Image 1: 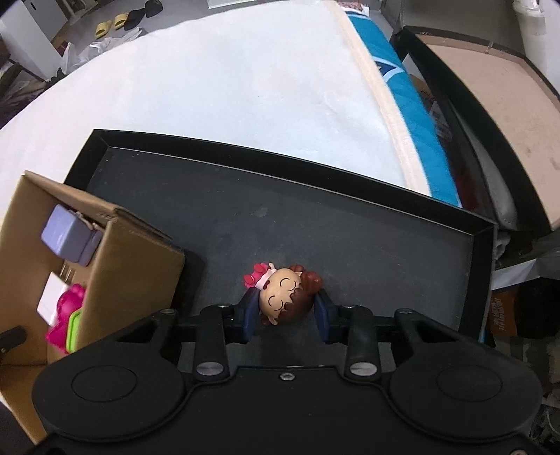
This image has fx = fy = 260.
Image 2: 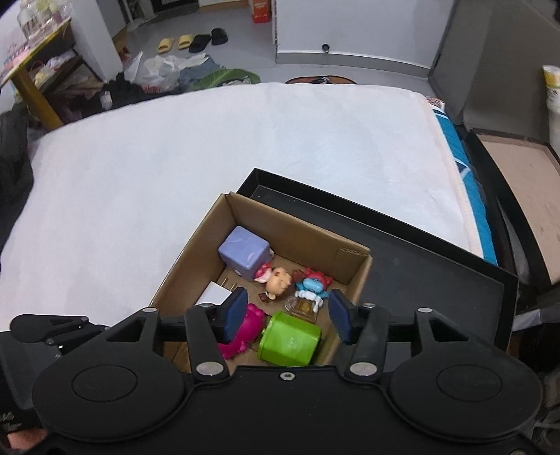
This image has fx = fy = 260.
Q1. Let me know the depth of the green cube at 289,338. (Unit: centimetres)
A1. 22.9 cm

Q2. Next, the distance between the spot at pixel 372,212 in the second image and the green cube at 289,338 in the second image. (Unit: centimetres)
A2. 18.2 cm

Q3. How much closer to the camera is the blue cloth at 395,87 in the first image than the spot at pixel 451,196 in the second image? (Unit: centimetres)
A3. 10.6 cm

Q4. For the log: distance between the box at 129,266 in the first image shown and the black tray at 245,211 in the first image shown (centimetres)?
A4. 11.0 cm

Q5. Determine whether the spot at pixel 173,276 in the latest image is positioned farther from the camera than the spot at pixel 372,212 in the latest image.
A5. no

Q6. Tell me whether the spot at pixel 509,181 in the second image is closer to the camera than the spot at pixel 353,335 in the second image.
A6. no

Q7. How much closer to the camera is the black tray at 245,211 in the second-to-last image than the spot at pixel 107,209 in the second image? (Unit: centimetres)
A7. 15.2 cm

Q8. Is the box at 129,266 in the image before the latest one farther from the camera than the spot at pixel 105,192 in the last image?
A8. no

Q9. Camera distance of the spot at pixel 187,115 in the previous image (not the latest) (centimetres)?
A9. 24.8 cm

